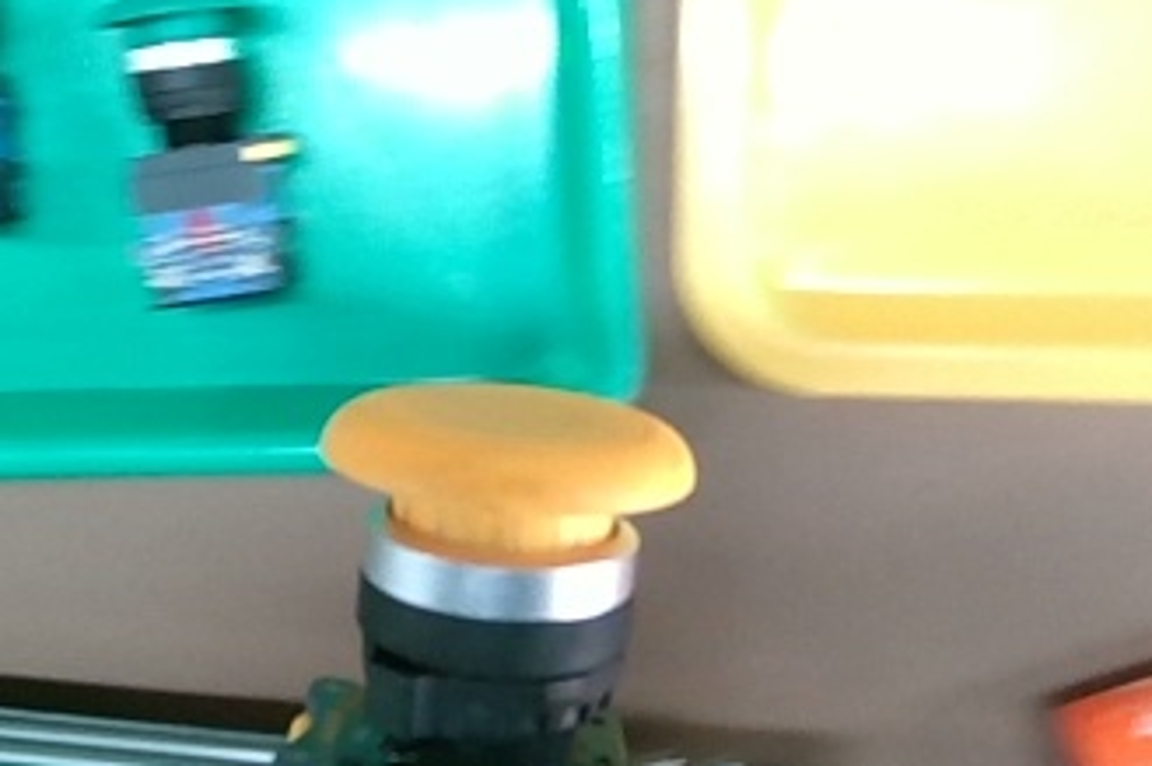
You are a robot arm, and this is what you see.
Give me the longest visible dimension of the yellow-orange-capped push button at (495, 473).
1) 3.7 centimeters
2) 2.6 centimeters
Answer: 1) 3.7 centimeters
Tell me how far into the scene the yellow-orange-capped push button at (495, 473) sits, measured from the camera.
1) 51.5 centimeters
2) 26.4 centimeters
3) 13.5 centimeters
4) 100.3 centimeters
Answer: 3) 13.5 centimeters
